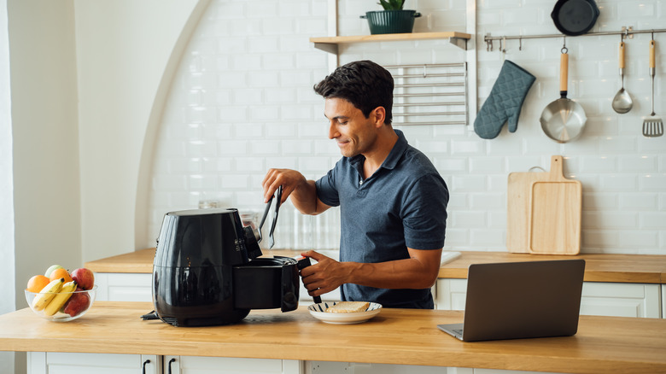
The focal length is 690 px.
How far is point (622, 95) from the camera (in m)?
3.641
